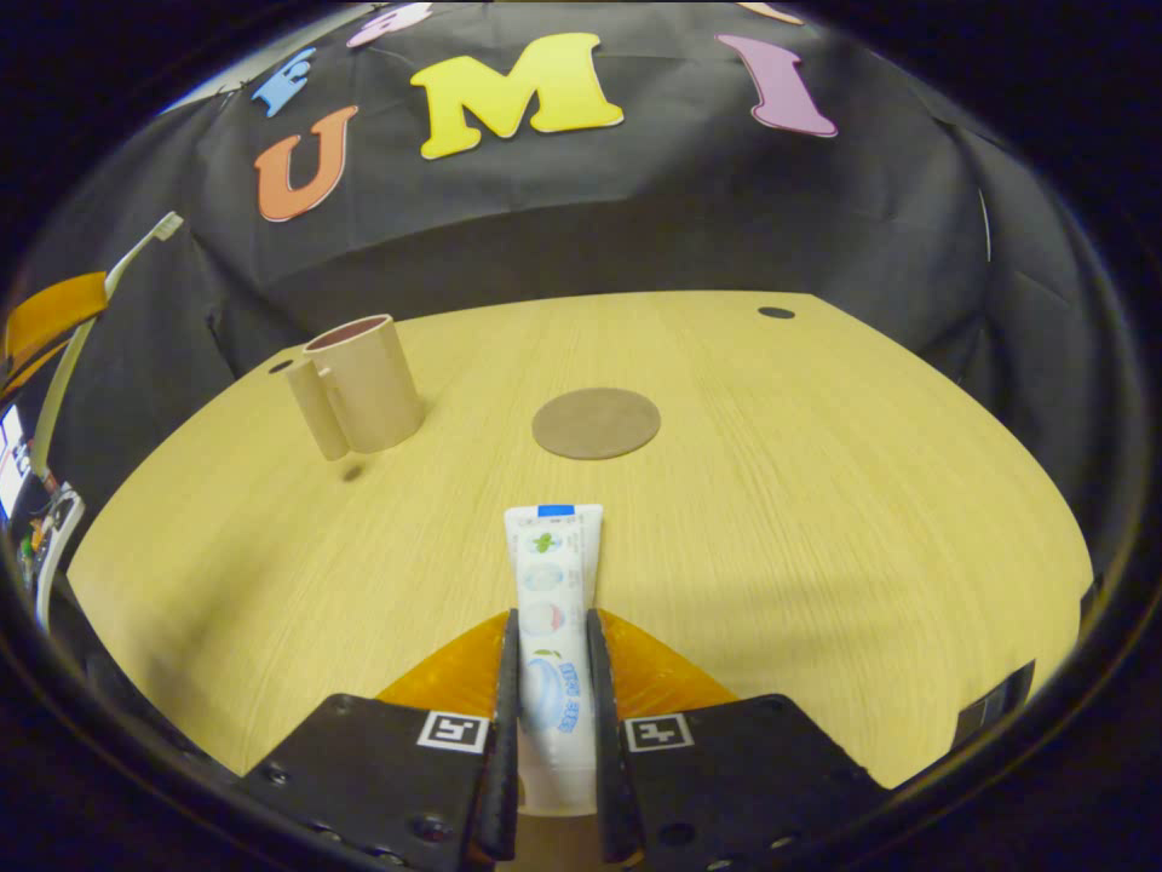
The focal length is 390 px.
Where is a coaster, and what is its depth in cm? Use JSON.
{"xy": [596, 423], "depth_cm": 26.8}
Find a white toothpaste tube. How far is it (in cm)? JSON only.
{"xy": [553, 552], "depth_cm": 14.5}
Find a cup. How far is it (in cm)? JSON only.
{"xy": [364, 386], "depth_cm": 24.7}
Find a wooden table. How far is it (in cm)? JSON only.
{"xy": [815, 485], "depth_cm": 18.7}
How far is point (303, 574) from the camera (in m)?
0.176
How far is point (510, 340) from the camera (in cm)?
44.3
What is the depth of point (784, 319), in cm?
42.0
